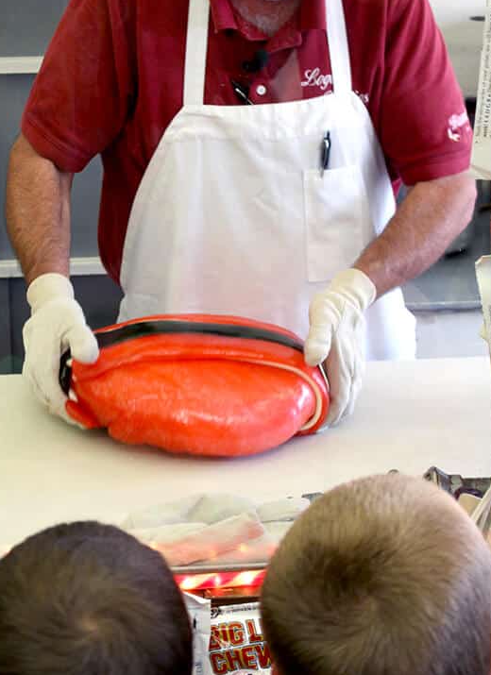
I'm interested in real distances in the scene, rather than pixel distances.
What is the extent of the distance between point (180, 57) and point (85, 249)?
0.85 metres

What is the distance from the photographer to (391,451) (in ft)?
5.00

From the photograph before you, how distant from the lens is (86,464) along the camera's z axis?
1490 mm

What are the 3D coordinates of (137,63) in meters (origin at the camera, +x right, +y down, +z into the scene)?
(-0.18, -0.45, 1.86)

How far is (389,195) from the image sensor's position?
6.73 ft

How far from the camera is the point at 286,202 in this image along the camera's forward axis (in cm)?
190

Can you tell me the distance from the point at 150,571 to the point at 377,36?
4.36 ft

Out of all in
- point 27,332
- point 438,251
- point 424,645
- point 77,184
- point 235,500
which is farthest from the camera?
point 77,184

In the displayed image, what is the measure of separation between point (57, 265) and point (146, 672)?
1202 millimetres

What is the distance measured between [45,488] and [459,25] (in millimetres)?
1570

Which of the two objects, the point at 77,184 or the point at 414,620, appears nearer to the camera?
the point at 414,620

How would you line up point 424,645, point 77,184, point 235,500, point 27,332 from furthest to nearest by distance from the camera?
1. point 77,184
2. point 27,332
3. point 235,500
4. point 424,645

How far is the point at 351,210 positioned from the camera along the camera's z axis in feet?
6.38

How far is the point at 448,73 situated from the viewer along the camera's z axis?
1.92m

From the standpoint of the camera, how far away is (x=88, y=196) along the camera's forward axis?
8.61ft

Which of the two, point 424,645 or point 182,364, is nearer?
point 424,645

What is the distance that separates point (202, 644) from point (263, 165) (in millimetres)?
936

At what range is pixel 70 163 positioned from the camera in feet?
6.30

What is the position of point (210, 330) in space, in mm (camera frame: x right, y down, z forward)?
(-48, -9, 1550)

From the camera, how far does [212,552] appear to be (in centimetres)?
129

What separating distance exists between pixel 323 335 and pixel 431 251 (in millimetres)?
431

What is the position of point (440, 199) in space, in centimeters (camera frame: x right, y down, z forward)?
(33, -23, 192)

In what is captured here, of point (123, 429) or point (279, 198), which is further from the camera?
point (279, 198)
